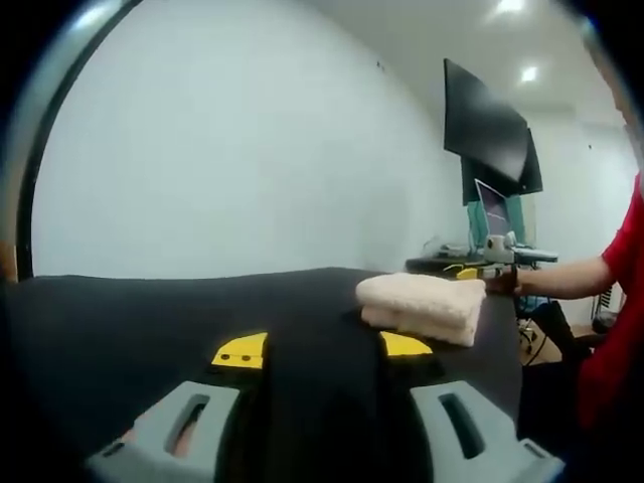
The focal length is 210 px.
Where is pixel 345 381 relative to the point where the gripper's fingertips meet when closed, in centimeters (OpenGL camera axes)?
(1.9, -6.5, -2.5)

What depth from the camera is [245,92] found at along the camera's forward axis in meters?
0.592

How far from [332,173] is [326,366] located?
801 mm

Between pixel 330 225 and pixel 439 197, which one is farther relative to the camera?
pixel 439 197

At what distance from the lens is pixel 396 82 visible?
1202 millimetres

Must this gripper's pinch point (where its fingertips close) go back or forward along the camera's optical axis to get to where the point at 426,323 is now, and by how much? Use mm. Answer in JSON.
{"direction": "forward", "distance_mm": 93}

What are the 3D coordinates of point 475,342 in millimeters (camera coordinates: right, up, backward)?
(178, -120, -186)

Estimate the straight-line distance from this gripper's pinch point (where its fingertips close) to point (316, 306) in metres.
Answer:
0.249

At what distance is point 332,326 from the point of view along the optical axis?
0.275m

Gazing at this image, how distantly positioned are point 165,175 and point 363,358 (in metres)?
0.646

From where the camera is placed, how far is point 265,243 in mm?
693

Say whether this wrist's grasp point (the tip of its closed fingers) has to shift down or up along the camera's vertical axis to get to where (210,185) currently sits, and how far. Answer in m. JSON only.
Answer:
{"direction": "up", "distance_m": 0.221}

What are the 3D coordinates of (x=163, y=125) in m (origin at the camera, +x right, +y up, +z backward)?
(-0.492, 0.353, -0.429)

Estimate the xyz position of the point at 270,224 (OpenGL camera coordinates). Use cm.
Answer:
(-18.9, 5.8, -70.2)

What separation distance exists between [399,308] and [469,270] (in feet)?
0.852

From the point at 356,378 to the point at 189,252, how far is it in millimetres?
571

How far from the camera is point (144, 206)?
1.395ft

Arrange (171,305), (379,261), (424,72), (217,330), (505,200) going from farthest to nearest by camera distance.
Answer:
(424,72), (379,261), (505,200), (171,305), (217,330)

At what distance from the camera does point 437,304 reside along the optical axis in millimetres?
210

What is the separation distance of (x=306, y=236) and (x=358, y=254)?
306 millimetres

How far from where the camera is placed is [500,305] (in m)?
0.298

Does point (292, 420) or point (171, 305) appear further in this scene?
point (171, 305)

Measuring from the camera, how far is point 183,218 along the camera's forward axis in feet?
1.677

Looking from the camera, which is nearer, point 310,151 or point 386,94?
point 310,151

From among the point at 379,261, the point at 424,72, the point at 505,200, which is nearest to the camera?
the point at 505,200

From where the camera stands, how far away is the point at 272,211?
704 millimetres

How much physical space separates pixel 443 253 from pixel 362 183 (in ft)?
2.912
